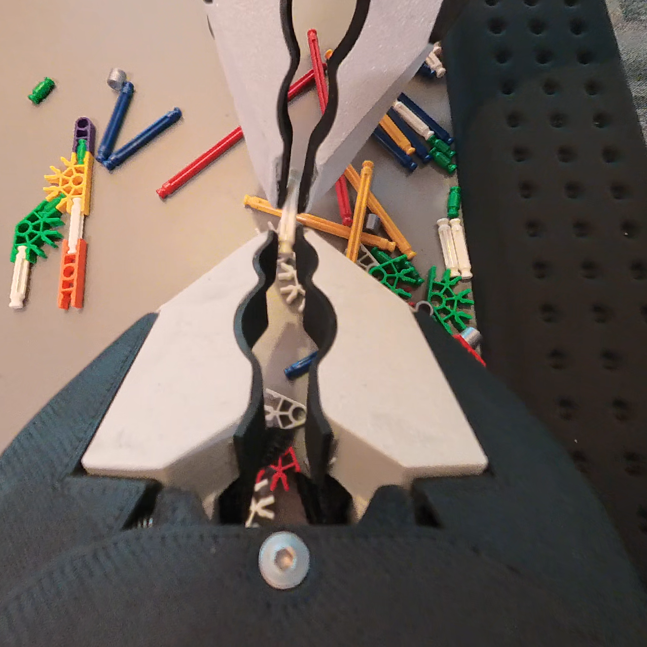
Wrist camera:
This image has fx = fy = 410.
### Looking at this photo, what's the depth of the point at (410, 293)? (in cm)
About 22.0cm

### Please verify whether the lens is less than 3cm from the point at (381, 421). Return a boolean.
False

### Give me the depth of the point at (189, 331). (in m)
About 0.088m

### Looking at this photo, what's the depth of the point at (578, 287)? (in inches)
About 8.2in

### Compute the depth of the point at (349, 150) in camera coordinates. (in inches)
About 4.9in

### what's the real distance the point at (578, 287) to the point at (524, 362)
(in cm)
About 4.7cm

